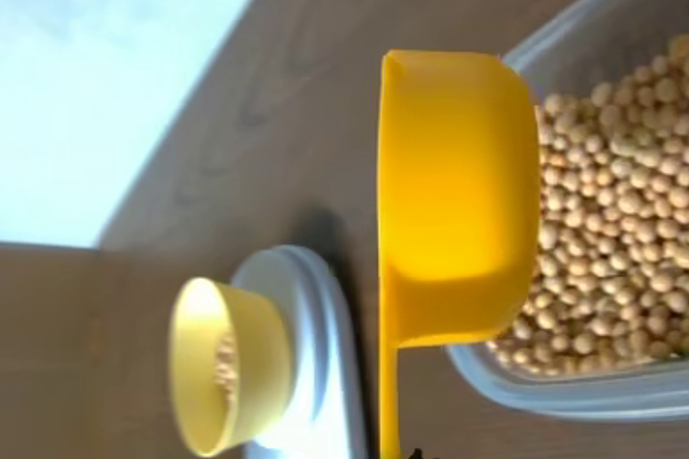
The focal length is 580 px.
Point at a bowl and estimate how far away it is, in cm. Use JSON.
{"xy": [211, 365], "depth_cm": 44.0}
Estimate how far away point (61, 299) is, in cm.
106.8
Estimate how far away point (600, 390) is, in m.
0.17
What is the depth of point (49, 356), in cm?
103.4
